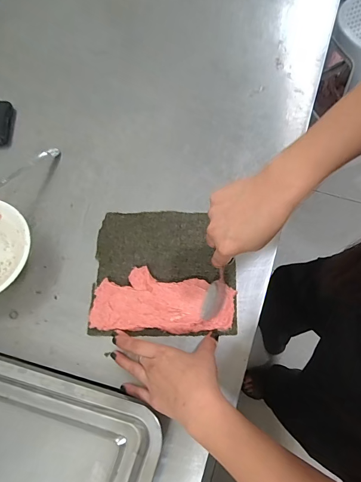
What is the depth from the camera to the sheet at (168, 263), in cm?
46.3
